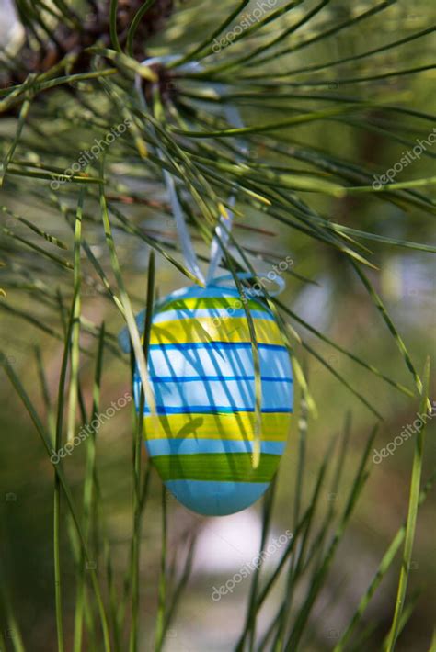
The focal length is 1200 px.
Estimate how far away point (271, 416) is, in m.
0.32
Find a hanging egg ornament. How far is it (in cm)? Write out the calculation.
Position in the image: (215, 399)
Opposite edges: (212, 285), (219, 514)
Size in pixels = sqrt((219 - 212)**2 + (514 - 285)**2) = 229 px
Physical size ~ 6.0 cm
Depth = focal length * physical size / size in pixels = 1200 * 6.0 / 229 = 31.4 cm
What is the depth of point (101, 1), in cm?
36.4
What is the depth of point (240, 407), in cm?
30.7
